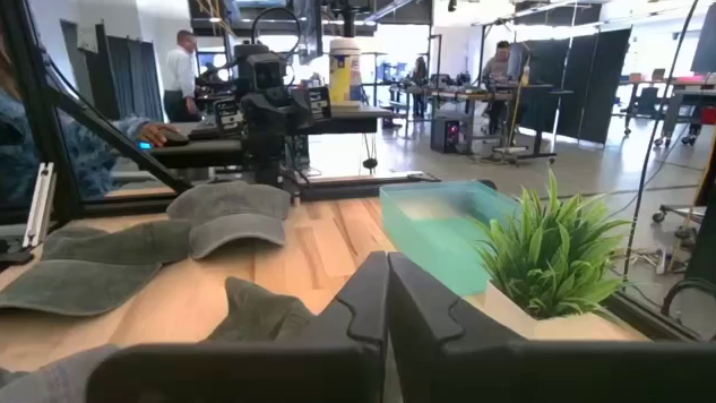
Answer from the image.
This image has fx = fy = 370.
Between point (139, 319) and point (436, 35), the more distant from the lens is point (436, 35).
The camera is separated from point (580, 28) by 4.87 m.
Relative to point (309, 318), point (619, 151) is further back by 4.75 m.
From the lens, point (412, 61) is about 5.12 m away.
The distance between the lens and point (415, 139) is 5.55 m.
